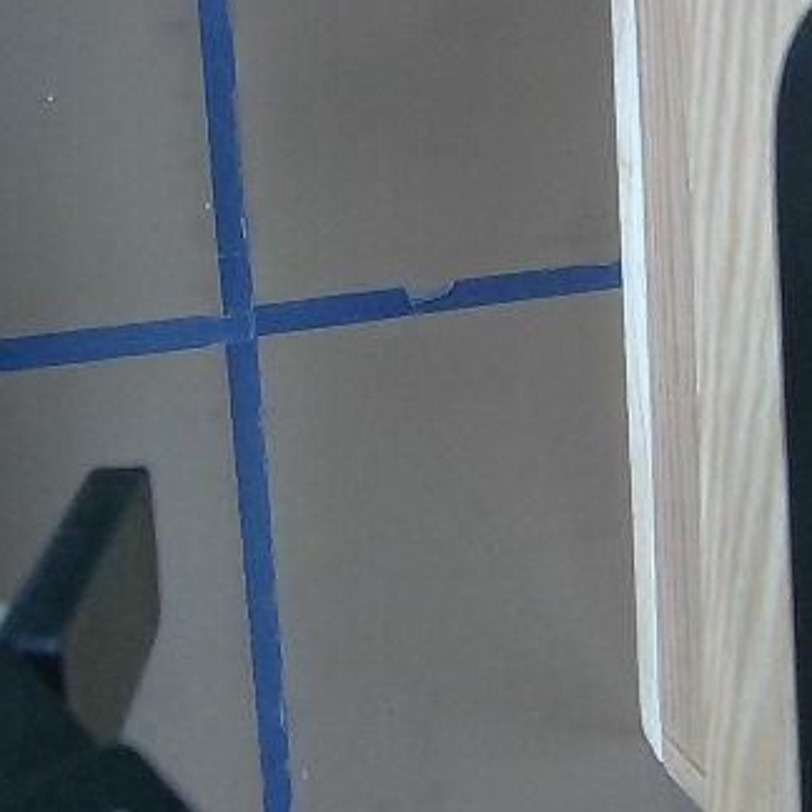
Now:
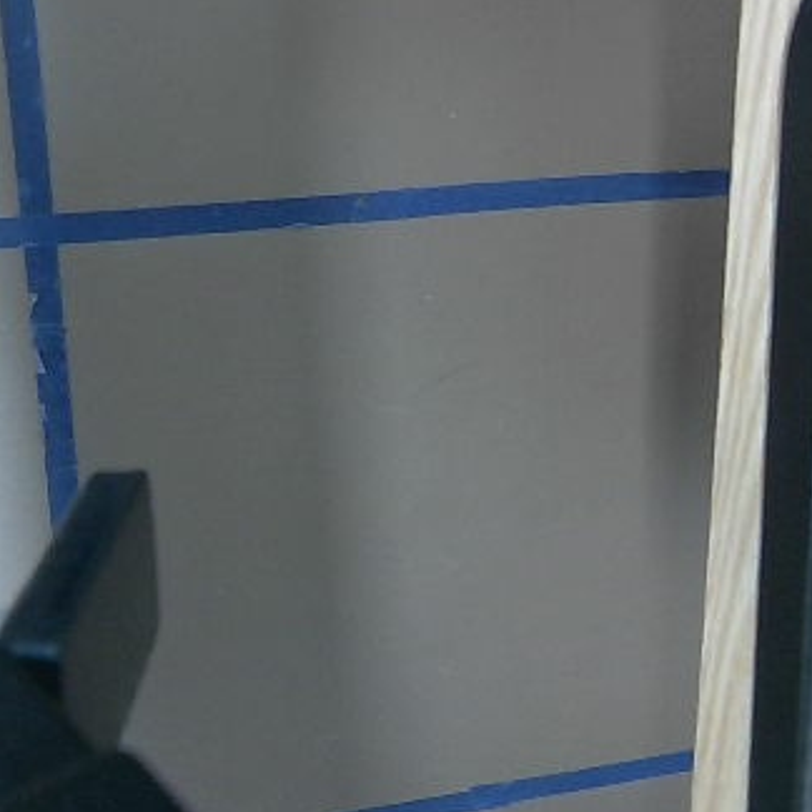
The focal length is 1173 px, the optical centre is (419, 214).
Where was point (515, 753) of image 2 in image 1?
out of view
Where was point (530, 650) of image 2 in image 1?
out of view
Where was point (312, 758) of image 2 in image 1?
out of view
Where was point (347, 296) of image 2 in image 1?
out of view
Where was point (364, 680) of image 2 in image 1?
out of view
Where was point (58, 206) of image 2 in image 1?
out of view
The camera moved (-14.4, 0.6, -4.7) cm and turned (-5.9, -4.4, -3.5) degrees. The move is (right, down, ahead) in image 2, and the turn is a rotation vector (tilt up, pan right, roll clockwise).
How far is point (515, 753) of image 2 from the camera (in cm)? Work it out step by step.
In image 1: out of view, so can't triangulate
Depth: about 45.5 cm
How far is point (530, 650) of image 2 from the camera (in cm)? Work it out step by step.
In image 1: out of view, so can't triangulate
Depth: about 44.4 cm
